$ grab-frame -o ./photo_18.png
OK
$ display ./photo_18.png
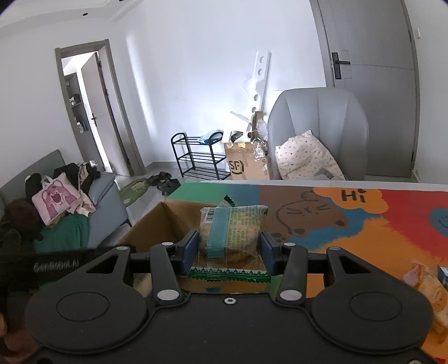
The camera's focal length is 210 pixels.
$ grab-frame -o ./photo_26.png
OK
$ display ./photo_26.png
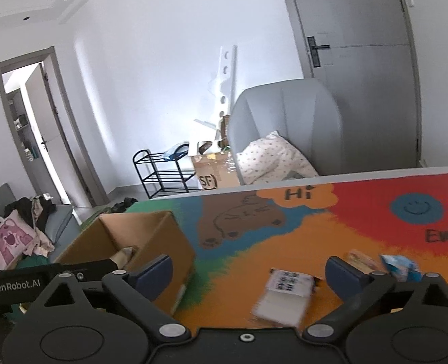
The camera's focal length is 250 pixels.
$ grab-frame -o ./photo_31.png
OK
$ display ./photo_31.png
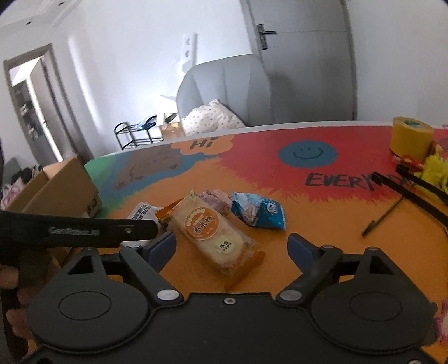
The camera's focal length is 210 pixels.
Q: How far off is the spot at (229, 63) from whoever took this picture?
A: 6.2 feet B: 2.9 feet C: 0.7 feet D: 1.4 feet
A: B
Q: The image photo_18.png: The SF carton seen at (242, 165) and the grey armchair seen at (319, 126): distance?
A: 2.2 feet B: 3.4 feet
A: B
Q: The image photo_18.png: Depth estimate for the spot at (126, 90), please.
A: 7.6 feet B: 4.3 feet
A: A
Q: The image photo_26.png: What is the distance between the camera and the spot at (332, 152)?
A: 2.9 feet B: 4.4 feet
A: A
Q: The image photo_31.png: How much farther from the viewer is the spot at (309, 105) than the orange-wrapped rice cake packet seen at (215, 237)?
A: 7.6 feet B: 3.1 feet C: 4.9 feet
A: C
